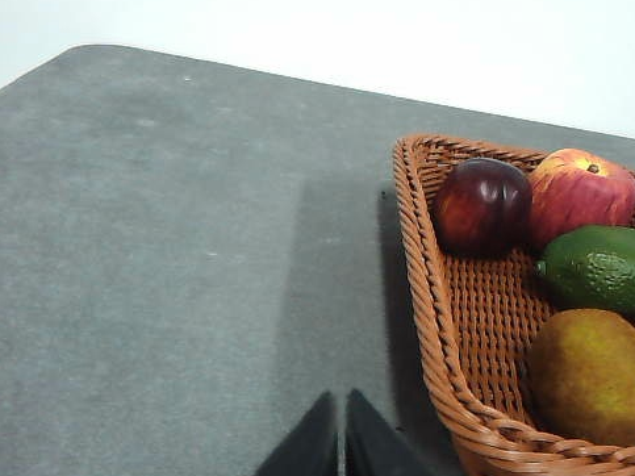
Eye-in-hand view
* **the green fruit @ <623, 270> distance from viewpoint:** 33cm.
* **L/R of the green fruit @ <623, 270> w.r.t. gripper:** Right.
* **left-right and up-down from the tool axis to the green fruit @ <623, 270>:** 16cm to the right and 5cm down.
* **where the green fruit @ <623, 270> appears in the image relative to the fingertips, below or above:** Above.
